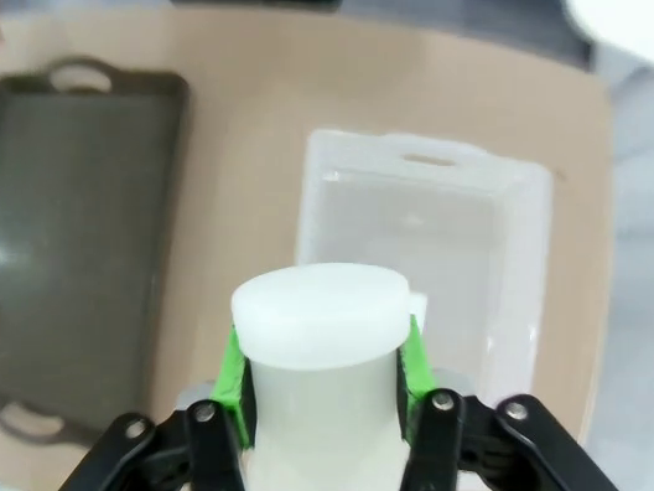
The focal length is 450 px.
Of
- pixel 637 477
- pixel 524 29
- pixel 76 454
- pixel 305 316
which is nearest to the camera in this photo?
pixel 305 316

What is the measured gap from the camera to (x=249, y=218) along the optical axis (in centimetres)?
42.8

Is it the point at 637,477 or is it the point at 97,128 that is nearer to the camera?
the point at 97,128

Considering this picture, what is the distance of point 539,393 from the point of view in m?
0.420

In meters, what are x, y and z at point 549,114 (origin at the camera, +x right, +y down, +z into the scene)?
(0.247, -0.145, 0.444)

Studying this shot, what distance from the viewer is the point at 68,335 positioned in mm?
409

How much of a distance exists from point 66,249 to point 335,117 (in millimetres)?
310

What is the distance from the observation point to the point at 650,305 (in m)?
0.999

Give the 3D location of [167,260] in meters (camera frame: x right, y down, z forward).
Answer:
(-0.156, 0.015, 0.422)

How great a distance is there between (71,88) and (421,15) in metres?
1.283

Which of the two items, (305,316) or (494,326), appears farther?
(494,326)

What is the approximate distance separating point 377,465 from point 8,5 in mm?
2072

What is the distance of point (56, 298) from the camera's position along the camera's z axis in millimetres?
412

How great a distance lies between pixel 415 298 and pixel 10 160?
471 millimetres

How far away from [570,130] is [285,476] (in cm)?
47.2

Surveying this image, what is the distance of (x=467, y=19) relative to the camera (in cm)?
138.1

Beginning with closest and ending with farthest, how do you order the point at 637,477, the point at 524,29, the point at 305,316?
1. the point at 305,316
2. the point at 637,477
3. the point at 524,29

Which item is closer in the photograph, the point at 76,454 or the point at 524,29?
the point at 76,454

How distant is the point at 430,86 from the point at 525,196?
0.152 m

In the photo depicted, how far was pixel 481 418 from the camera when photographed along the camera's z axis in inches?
4.17

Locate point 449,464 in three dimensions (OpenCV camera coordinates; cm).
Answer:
(2.7, 4.8, 8.8)

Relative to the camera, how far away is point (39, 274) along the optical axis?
412 mm

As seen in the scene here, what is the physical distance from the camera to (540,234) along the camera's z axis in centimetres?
36.0
